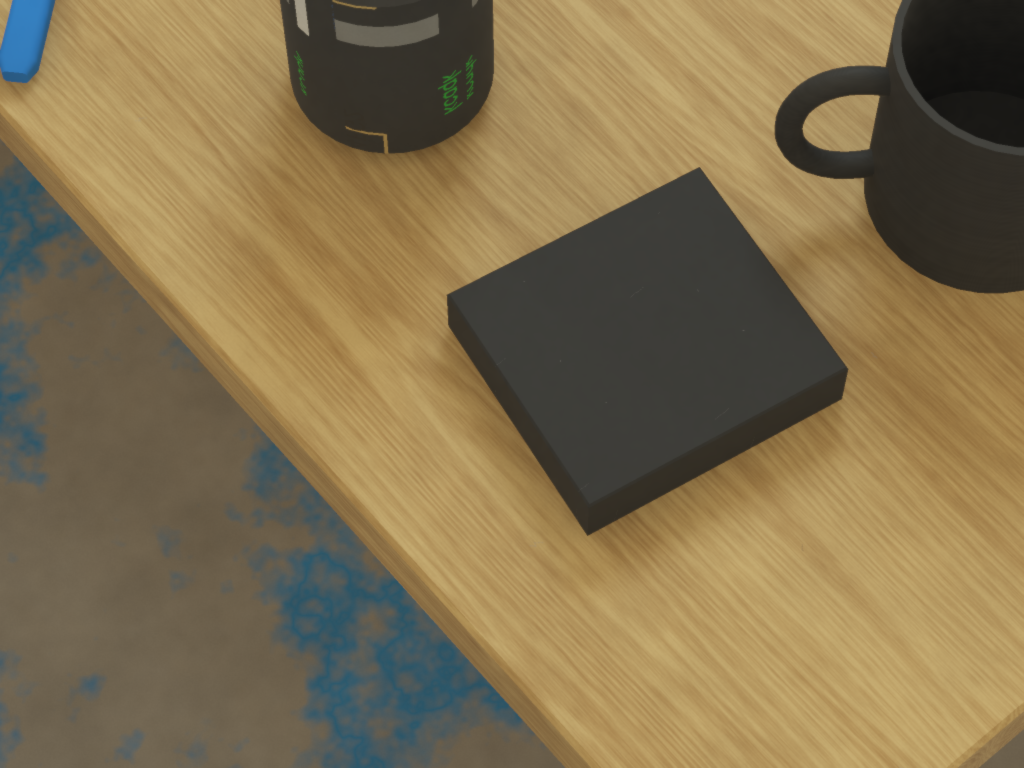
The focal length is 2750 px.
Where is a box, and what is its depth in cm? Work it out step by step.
Location: (645, 349)
Edges: (510, 419), (778, 274)
Span in pixels = sqrt((778 - 510)^2 + (419 - 274)^2) = 305 px
True span: about 10.7 cm
Depth = focal length * true span / span in pixels = 2750 * 10.7 / 305 = 96.5 cm
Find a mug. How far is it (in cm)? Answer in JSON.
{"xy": [924, 159], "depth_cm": 93.2}
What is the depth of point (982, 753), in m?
0.914
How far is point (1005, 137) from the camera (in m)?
1.010
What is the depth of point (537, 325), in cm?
95.1
